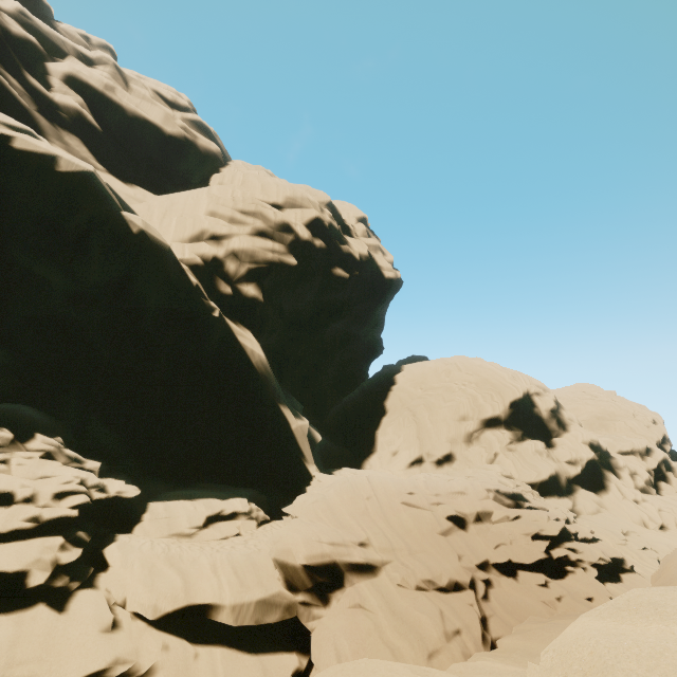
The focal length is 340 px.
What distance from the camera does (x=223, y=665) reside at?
8.30 meters

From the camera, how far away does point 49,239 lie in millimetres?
14789

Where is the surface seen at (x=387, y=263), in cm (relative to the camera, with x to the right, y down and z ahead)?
(618, -937, 4253)

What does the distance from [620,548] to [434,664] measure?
57.7ft

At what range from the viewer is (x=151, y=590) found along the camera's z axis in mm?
8695

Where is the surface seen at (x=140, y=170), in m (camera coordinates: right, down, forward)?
(-19.24, -16.27, 32.84)

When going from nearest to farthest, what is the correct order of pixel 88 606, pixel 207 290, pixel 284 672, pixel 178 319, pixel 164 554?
1. pixel 88 606
2. pixel 284 672
3. pixel 164 554
4. pixel 178 319
5. pixel 207 290

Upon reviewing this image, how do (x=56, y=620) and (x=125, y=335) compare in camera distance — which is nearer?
(x=56, y=620)

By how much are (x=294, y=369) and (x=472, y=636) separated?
20.7 metres

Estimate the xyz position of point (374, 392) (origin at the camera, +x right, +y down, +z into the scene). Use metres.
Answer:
(3.22, 4.81, 29.86)

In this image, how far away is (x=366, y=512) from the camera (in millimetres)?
13664

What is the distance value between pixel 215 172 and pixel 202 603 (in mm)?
40895

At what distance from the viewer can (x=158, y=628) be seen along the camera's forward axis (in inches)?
334

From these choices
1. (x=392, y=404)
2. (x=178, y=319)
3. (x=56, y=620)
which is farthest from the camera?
(x=392, y=404)

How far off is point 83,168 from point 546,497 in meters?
31.3

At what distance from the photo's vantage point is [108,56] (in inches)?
1396

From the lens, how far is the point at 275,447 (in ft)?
62.3

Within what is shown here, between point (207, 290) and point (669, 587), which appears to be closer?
point (669, 587)

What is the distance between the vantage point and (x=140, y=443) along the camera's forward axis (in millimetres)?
15844

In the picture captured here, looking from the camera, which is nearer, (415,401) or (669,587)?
(669,587)

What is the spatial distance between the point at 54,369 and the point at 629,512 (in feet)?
124

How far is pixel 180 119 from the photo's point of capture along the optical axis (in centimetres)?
3828

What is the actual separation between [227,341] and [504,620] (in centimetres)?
1781
